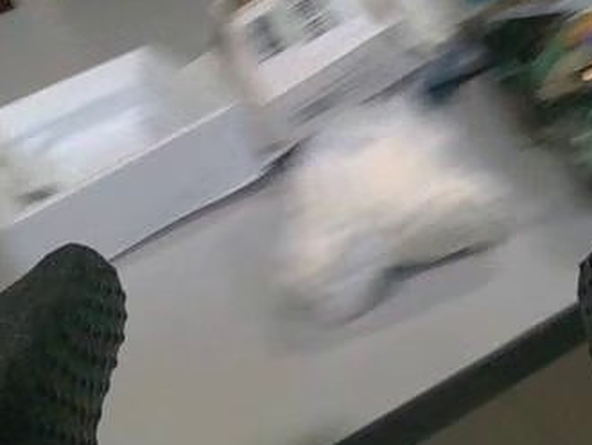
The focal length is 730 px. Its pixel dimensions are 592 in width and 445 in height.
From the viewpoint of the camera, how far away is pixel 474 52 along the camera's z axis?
31.7 centimetres

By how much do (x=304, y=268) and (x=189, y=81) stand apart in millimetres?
158

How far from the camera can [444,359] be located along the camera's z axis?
202 mm

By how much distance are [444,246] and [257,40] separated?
0.417 feet

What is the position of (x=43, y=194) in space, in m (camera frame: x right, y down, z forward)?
(-0.112, -0.012, 0.324)

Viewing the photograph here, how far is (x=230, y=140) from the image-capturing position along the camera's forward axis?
303mm

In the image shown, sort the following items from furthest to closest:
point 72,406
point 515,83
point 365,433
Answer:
1. point 515,83
2. point 365,433
3. point 72,406

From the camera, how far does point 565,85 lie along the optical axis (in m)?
0.240

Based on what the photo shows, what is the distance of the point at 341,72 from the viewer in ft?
0.979

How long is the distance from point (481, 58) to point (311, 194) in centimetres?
12.7

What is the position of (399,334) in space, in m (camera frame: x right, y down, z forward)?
(0.030, 0.033, 0.211)

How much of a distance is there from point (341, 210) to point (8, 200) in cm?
16.1

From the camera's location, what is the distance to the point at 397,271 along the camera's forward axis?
231 mm

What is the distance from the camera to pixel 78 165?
13.89 inches

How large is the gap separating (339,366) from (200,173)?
12.3 cm

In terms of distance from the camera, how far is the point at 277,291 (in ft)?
0.785

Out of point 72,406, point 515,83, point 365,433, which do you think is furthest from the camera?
point 515,83

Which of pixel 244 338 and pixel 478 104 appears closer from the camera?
pixel 244 338

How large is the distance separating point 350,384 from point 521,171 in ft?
0.342

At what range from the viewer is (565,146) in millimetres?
245

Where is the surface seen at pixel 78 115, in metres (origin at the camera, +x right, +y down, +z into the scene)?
(-0.118, -0.057, 0.392)

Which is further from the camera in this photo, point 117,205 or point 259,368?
point 117,205
